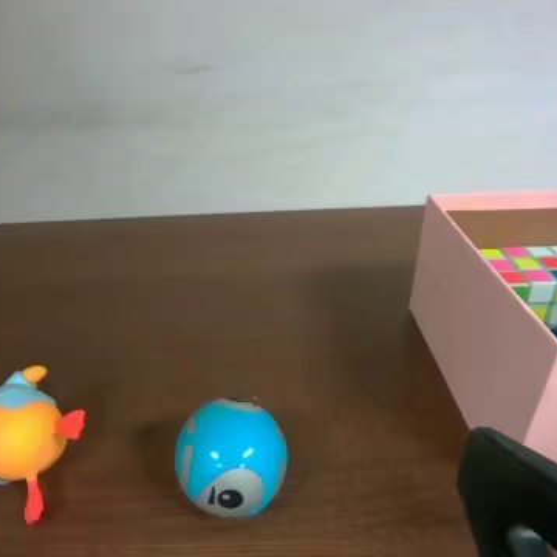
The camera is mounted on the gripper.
Question: Toward the cube seen at (550, 273) in the image: is the orange toy seen at (10, 416) moved up or down?
[a] up
[b] down
Answer: a

Question: In terms of width, is the ball seen at (229, 441) larger than 3 centimetres?
[a] No
[b] Yes
Answer: b

Question: Compared with the cube seen at (550, 273), is the orange toy seen at (10, 416) on the right or the left in the picture?
[a] right
[b] left
Answer: b

Question: To place the orange toy seen at (10, 416) at the ball seen at (229, 441), which direction across the image would it travel, left or right?
[a] right
[b] left
Answer: a

